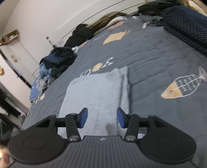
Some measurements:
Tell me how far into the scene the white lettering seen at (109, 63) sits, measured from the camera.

roughly 41.7 centimeters

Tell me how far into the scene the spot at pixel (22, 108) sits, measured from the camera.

roughly 163.1 centimeters

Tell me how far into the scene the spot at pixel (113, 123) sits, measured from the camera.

roughly 17.6 centimeters

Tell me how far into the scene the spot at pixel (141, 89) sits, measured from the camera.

roughly 23.0 centimeters

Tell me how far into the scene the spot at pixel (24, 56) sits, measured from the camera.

roughly 180.4 centimeters

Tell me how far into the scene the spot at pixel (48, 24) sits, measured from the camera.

roughly 147.0 centimeters

